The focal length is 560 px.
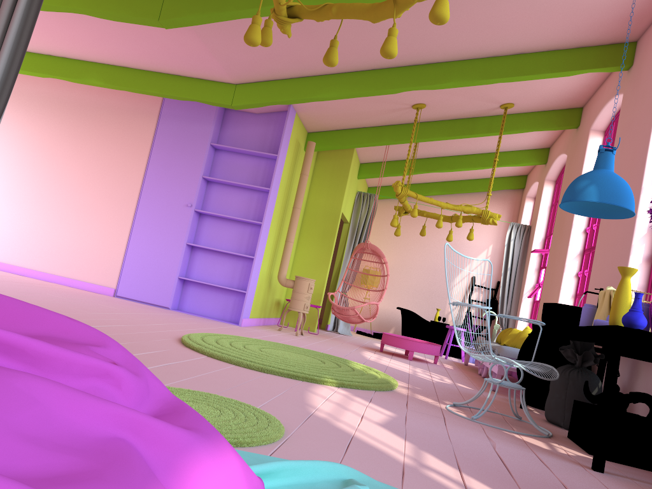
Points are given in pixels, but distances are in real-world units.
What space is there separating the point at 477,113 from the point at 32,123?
21.4 feet

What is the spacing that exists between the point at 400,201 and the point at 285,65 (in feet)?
8.46

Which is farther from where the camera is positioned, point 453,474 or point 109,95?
point 109,95

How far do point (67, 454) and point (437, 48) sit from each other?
243 inches

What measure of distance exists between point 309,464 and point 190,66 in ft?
19.0

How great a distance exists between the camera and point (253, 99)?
6.89 m

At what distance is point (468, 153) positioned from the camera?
10377mm

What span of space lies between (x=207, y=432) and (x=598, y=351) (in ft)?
15.6

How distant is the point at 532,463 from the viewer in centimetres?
296

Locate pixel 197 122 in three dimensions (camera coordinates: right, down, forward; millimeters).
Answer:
(-1774, -1777, 7809)

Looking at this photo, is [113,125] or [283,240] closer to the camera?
[113,125]

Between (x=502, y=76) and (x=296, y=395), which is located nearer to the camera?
(x=296, y=395)

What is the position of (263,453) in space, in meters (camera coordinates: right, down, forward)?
(-0.23, 0.76, 2.12)

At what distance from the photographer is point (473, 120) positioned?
849 centimetres

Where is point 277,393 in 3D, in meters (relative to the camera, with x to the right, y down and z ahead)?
(-0.29, 0.84, 3.33)

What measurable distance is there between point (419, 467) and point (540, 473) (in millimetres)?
772

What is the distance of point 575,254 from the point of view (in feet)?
24.5

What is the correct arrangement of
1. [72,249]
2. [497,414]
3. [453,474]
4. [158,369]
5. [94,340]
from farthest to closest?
[72,249]
[497,414]
[158,369]
[453,474]
[94,340]

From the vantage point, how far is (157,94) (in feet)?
23.5

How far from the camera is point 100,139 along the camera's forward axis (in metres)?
8.03

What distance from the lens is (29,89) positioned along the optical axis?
8.29m

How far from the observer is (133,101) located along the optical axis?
8019 mm

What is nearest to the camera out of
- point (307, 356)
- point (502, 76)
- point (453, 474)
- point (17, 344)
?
point (17, 344)
